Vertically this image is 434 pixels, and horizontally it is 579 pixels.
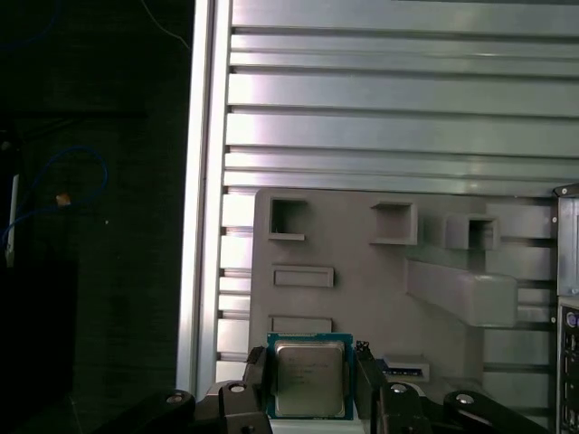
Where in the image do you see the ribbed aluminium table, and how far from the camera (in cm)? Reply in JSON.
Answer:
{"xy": [388, 127], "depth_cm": 34.7}

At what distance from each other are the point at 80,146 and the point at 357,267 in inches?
48.87

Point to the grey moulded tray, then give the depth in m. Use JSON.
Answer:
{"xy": [363, 298], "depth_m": 0.333}

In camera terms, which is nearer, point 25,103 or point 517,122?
point 517,122

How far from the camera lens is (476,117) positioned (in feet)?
1.135

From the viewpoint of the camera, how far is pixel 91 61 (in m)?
1.249

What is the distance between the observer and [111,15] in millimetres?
1254

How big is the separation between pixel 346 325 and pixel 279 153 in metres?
0.176

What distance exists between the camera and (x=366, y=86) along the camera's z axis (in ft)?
1.145

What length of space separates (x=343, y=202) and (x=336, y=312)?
0.103m

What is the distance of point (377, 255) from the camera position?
33.5 cm

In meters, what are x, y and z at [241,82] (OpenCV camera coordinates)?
(-0.048, -0.137, 0.351)

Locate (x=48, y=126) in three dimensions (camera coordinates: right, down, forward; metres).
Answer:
(-0.828, -0.327, 1.213)

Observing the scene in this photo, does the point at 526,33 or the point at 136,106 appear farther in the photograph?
the point at 136,106

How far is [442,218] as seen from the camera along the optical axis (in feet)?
1.100

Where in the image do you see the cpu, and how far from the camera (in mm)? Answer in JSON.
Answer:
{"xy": [309, 377], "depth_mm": 150}

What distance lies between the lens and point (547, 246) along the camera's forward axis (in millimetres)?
341

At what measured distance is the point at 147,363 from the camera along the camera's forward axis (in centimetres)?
119.2

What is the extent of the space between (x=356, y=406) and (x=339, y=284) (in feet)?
0.655
